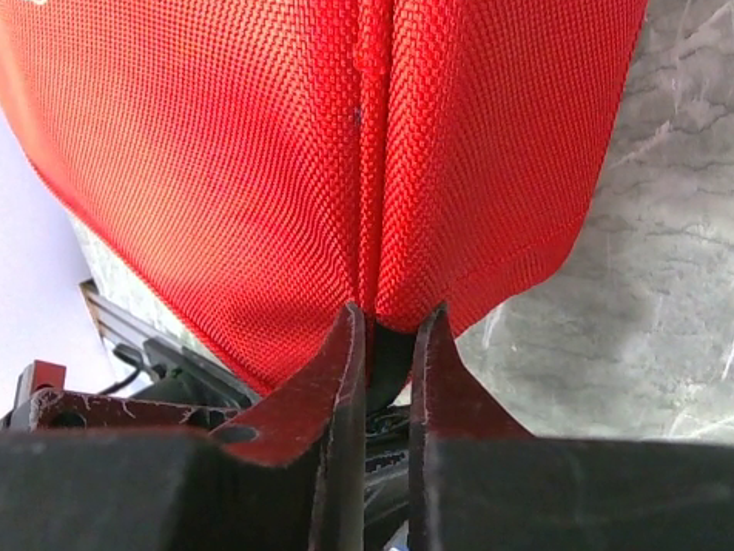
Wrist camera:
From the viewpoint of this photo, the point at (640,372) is 19 cm away.
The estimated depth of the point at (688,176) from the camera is 15 cm.
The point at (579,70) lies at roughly 12 cm from the camera.
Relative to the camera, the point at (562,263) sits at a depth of 18 cm.
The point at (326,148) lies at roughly 11 cm from the camera.
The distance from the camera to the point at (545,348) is 22 cm.
